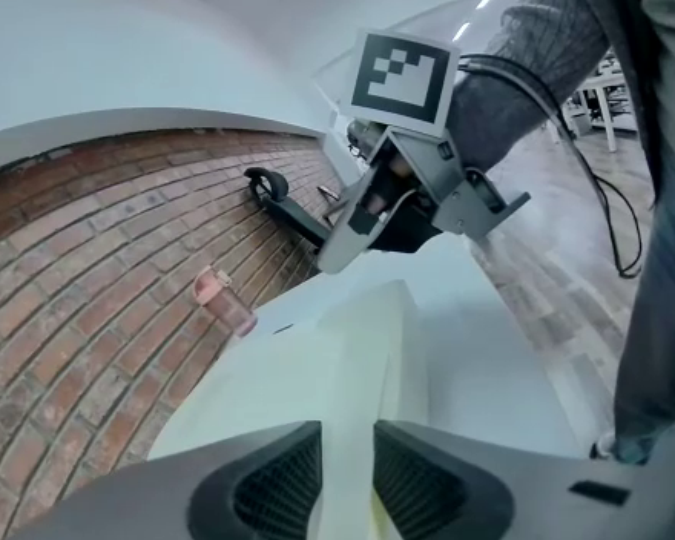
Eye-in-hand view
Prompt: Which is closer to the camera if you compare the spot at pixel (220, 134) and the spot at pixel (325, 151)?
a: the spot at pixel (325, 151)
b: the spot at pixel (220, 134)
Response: b

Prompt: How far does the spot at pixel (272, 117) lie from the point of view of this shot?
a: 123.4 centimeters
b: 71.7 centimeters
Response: a

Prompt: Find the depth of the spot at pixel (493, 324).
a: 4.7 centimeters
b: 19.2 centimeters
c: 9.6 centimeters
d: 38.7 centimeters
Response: b

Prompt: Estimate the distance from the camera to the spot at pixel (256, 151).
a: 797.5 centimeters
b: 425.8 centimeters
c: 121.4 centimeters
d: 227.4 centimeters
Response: c

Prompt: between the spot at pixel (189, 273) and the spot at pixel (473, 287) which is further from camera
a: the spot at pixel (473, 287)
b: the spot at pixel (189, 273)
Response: b

